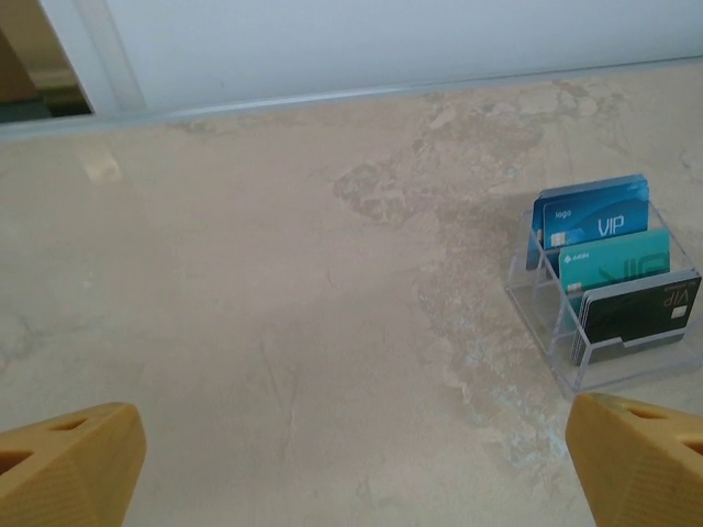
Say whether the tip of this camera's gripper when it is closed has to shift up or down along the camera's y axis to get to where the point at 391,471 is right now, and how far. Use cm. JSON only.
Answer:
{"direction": "down", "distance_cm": 9.1}

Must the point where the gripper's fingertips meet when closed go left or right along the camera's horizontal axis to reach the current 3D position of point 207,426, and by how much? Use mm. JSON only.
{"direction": "left", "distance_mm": 89}

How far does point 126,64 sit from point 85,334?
36.1 cm

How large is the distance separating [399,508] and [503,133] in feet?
1.261

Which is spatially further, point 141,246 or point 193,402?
point 141,246

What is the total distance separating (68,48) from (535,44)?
0.600m

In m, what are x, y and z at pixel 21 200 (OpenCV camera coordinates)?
(-0.299, -0.055, 0.388)

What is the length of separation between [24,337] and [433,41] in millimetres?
555

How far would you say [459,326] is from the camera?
0.316 m

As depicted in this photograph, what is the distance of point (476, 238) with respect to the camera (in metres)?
0.370

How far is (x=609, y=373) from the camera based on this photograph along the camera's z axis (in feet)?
0.961

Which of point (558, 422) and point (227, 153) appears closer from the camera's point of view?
point (558, 422)

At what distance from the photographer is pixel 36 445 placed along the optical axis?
0.236ft

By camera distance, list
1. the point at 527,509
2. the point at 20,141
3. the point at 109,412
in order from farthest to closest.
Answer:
the point at 20,141 → the point at 527,509 → the point at 109,412

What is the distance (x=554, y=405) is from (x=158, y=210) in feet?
1.156

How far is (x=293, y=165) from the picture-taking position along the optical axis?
16.72 inches

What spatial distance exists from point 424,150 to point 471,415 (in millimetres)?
271

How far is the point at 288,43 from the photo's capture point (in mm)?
527

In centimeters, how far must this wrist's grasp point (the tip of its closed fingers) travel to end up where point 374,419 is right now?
19.2

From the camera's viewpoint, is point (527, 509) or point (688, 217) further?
point (688, 217)

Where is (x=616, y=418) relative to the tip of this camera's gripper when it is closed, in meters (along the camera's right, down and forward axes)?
(0.048, -0.006, -0.017)

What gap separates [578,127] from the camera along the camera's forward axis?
475 mm

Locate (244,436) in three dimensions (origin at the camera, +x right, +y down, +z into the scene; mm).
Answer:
(-64, 109, 265)

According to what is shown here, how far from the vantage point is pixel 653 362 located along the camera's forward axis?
299 millimetres

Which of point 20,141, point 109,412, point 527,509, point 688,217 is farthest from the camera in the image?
point 20,141

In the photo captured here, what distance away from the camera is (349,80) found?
584 mm

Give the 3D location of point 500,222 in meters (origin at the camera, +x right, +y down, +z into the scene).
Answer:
(0.137, -0.034, 0.381)
